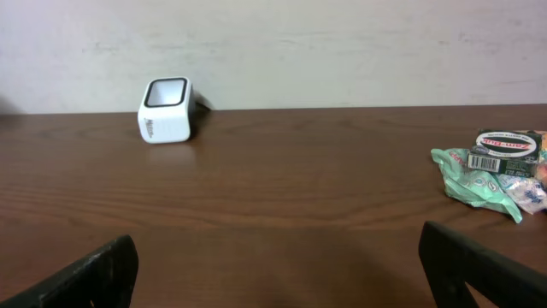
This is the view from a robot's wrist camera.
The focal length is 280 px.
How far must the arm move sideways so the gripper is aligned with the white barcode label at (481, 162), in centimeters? 25.4 cm right
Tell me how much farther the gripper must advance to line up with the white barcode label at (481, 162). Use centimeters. about 22.8 cm
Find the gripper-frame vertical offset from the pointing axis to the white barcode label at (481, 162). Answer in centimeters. 7.8 cm down
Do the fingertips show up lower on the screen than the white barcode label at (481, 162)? yes
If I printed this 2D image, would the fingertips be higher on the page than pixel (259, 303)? yes
